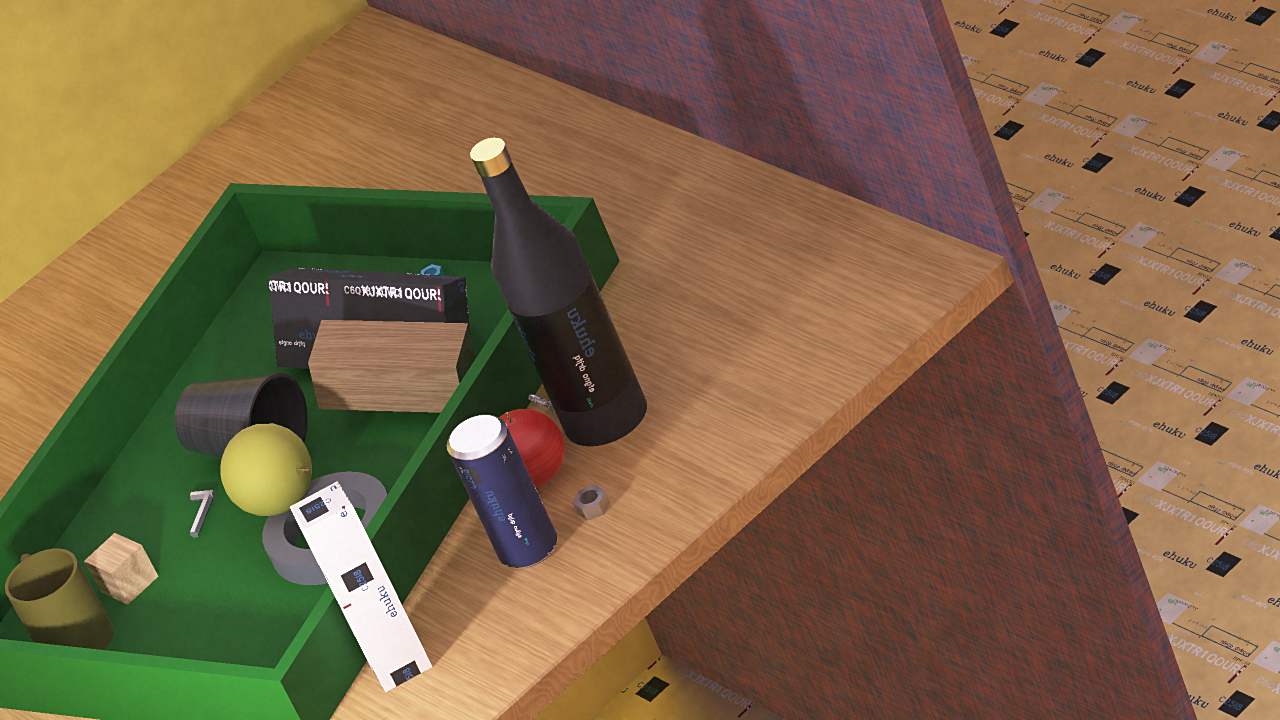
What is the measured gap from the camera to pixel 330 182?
14.305ft

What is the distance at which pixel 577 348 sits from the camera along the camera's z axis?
3856 mm

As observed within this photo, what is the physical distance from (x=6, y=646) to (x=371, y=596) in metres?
0.35

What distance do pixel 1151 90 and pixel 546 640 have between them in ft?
6.82

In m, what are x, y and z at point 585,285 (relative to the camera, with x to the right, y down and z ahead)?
(-0.046, -0.062, 3.839)

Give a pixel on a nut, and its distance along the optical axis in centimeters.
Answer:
(591, 502), 386.6 centimeters

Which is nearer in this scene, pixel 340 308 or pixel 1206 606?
pixel 340 308

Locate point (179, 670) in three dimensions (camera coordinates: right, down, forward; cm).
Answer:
(-37.8, 25.5, 375.5)

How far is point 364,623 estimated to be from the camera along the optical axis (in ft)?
12.21

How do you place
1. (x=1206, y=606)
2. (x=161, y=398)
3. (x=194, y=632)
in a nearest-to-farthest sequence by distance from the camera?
(x=194, y=632) < (x=161, y=398) < (x=1206, y=606)

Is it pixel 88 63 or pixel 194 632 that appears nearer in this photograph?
pixel 194 632

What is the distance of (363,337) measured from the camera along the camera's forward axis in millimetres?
3995

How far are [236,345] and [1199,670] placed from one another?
119.7 centimetres

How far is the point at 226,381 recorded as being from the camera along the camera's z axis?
4027 mm

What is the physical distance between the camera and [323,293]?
407.9cm

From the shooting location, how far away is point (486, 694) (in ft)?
12.22

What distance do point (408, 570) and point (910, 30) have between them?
61.8 centimetres

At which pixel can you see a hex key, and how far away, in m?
[202,510], 4.018 m

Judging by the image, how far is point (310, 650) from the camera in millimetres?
3735
